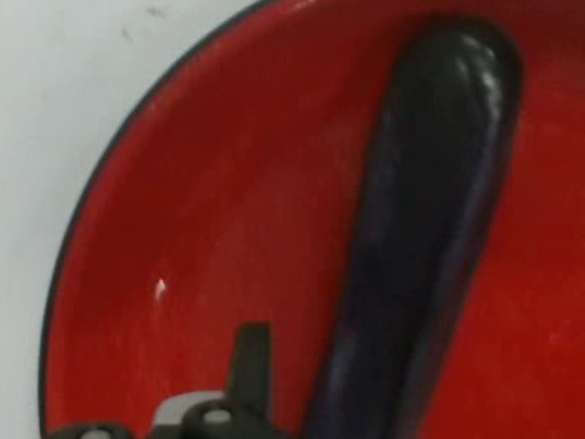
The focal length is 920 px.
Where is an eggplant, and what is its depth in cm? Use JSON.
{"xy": [428, 230], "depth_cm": 26.0}
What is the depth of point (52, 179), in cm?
32.5
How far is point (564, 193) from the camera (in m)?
0.285
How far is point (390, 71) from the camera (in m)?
0.290
